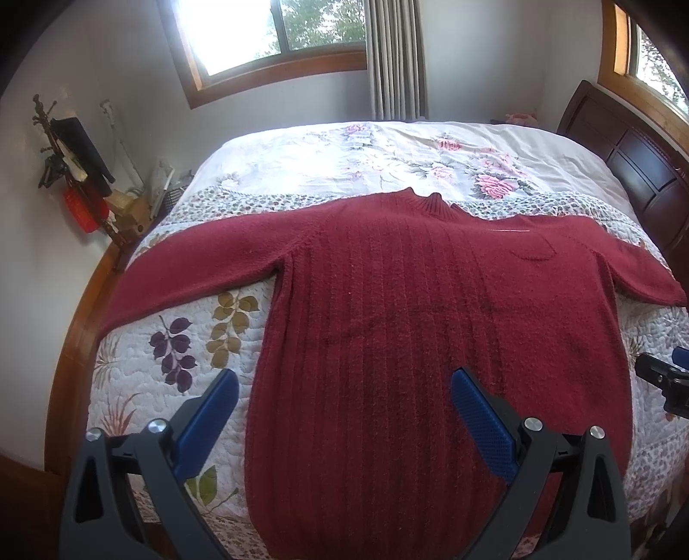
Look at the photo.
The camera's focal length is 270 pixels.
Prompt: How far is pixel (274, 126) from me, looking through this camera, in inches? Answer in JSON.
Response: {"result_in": 64.1}

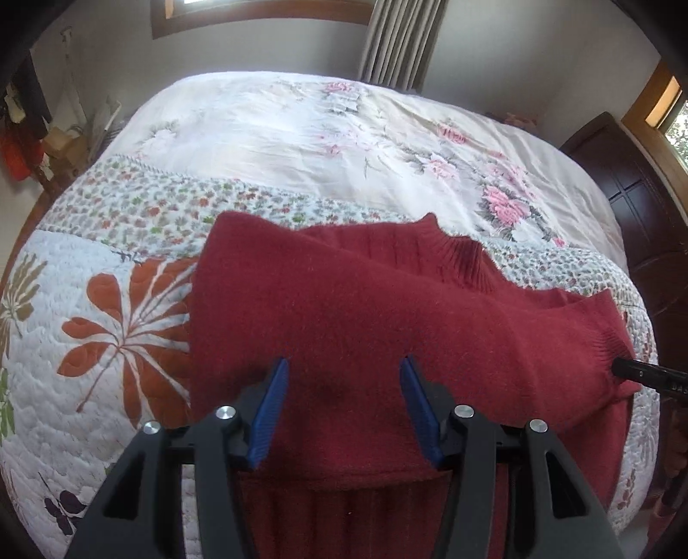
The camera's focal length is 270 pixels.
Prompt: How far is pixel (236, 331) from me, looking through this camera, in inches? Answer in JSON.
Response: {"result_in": 5.3}

